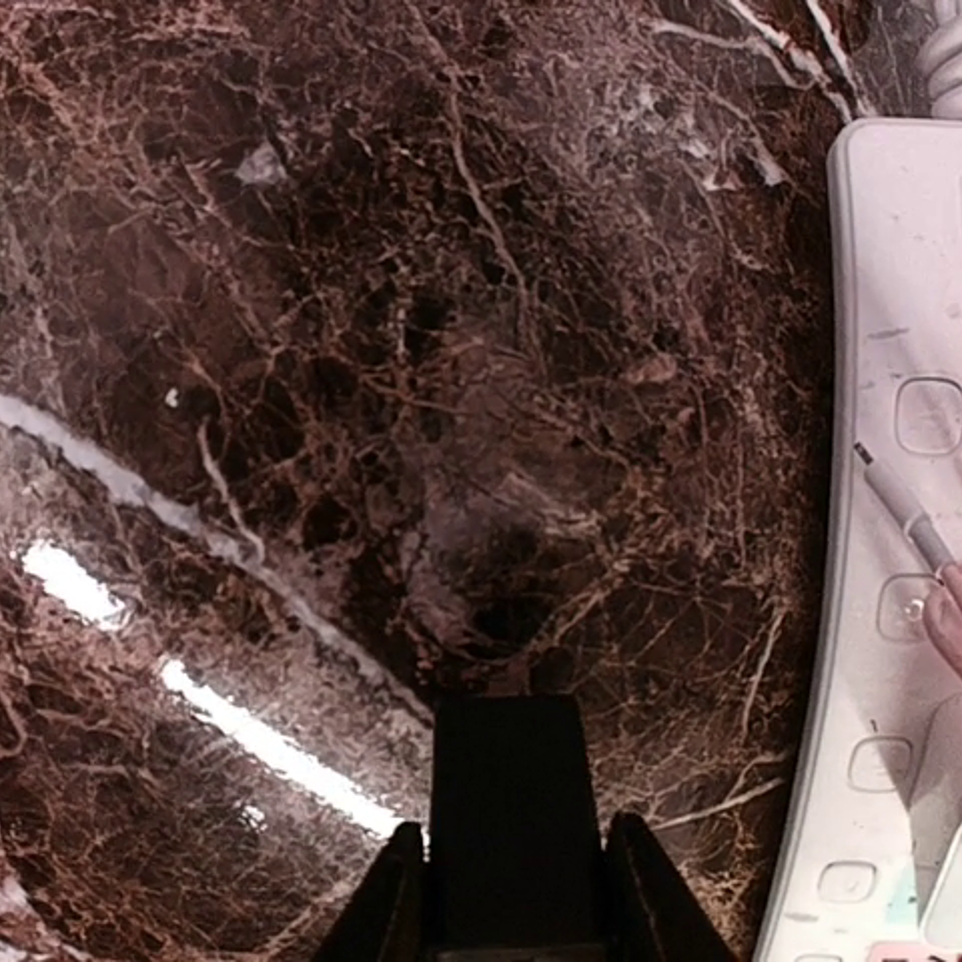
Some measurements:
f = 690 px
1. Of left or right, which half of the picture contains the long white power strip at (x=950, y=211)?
right
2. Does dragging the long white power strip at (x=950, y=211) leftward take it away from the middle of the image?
no
